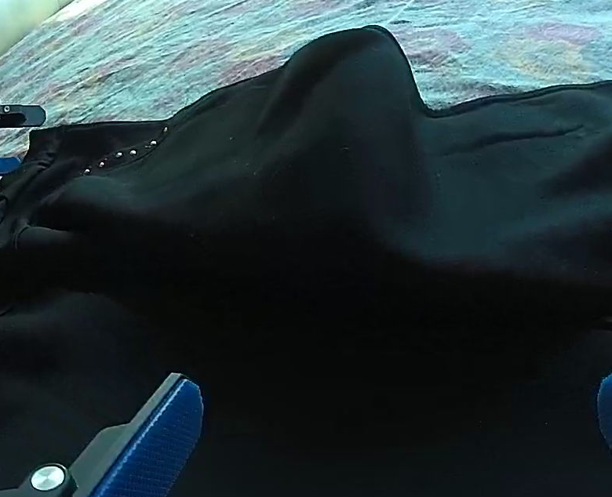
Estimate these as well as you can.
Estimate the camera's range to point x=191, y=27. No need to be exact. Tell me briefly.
In camera coordinates, point x=191, y=27 has a depth of 0.56 metres.
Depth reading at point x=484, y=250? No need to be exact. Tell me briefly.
Looking through the camera, point x=484, y=250 is about 0.18 metres away.
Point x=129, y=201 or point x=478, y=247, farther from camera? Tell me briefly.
When point x=129, y=201 and point x=478, y=247 are compared by camera distance, the farther is point x=129, y=201.
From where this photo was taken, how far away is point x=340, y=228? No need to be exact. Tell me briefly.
The distance between the lens and point x=340, y=228 is 0.18 metres.
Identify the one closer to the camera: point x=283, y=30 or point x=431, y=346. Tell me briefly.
Between point x=283, y=30 and point x=431, y=346, the one that comes first in depth is point x=431, y=346.
